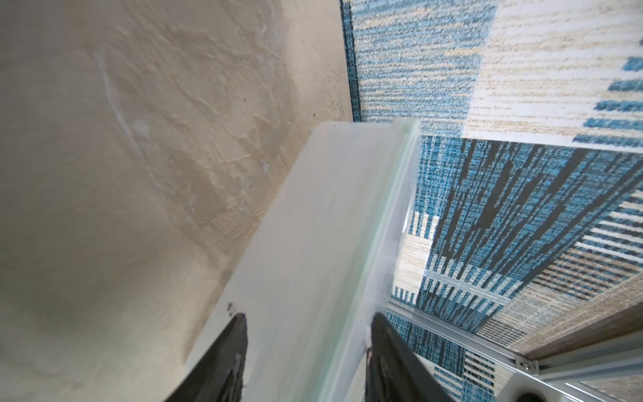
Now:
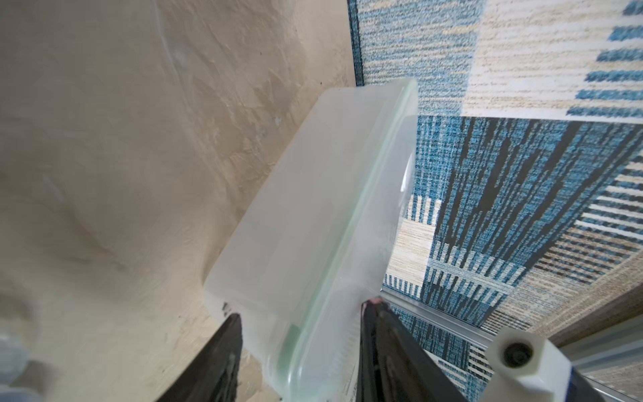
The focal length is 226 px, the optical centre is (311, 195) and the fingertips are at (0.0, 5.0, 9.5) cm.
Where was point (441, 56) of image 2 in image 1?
[442, 77]
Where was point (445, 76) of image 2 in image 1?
[446, 98]
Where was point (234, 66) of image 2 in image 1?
[212, 120]
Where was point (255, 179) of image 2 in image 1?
[241, 235]
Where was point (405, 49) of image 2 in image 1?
[404, 69]
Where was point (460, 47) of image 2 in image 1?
[462, 70]
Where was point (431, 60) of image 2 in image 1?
[432, 81]
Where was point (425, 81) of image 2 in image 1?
[424, 101]
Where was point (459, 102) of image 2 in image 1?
[460, 124]
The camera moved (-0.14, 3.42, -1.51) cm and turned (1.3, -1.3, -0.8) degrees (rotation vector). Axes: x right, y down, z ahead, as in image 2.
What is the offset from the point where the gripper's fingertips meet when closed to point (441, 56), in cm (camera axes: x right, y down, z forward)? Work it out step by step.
In image 1: (442, 77)
Lens distortion: small
With the camera's turn undone = (442, 77) rotated by (-1.3, 1.3, 0.8) degrees = (449, 84)
Shift in y = 84 − 56 = 28 px
Pixels from centre = 84 − 195 = -111 px
Depth = (focal length × move down − pixels from centre × move ahead) ÷ shift = (226 × 3.42 − (-111) × (-1.51)) ÷ 28 = (772.92 − 167.61) ÷ 28 = 605.31 ÷ 28 = 21.6 cm
Right of the camera ≈ 12.6 cm
Down from the camera ≈ -12.5 cm
From the fingertips = (right, down, depth) − fingertips = (12.6, -12.5, 21.6) − (0.0, 5.0, 9.5) = (12.6, -17.5, 12.1) cm
Would closing now pinch that exact spot? no
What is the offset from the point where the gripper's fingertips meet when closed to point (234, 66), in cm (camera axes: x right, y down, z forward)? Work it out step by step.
In image 1: (212, 120)
Lens distortion: small
With the camera's turn undone = (212, 120) rotated by (-1.3, 1.3, 0.8) degrees = (220, 125)
Shift in y = 125 − 66 = 59 px
Pixels from centre = 125 − 195 = -70 px
Depth = (focal length × move down − pixels from centre × move ahead) ÷ shift = (226 × 3.42 − (-70) × (-1.51)) ÷ 59 = (772.92 − 105.7) ÷ 59 = 667.22 ÷ 59 = 11.3 cm
Right of the camera ≈ -3.8 cm
Down from the camera ≈ -6.1 cm
From the fingertips = (right, down, depth) − fingertips = (-3.8, -6.1, 11.3) − (0.0, 5.0, 9.5) = (-3.8, -11.1, 1.8) cm
Would closing now pinch that exact spot? no
